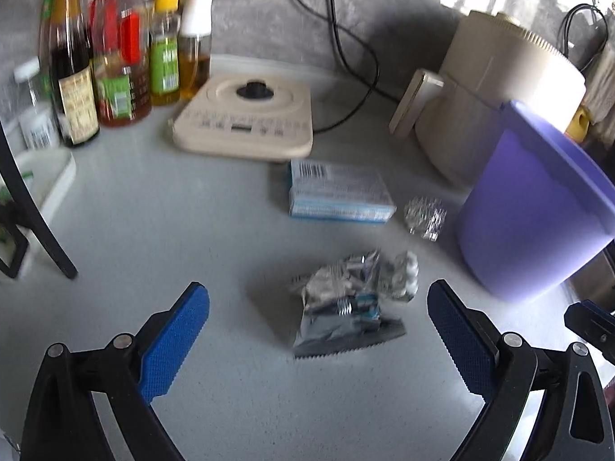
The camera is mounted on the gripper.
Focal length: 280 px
The cream scale located at column 245, row 121 vs the purple bucket located at column 537, row 216, which is nearer the lens?
the purple bucket

what is distance between the crumpled silver wrapper located at column 344, row 305 and the purple bucket located at column 537, row 216
6.9 inches

Along whichever side is longest, how long is the blue-white packet located at column 340, row 193?
4.2 inches

how far between the white appliance located at column 497, row 99 and the foil ball located at column 425, row 216
7.2 inches

